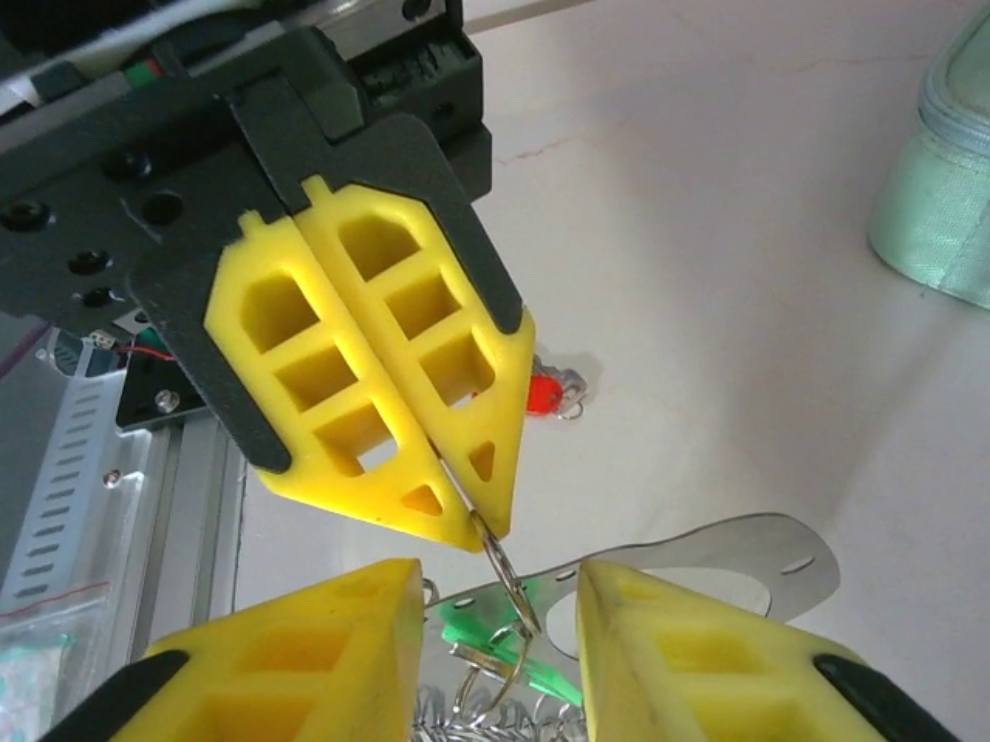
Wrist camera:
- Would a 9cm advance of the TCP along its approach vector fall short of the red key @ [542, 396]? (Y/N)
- Y
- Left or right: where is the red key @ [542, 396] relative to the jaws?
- right
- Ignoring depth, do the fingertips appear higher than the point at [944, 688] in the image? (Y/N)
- Y
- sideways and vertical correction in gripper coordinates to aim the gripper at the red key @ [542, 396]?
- right 2.2cm, down 7.9cm
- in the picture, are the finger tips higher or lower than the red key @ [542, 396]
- lower
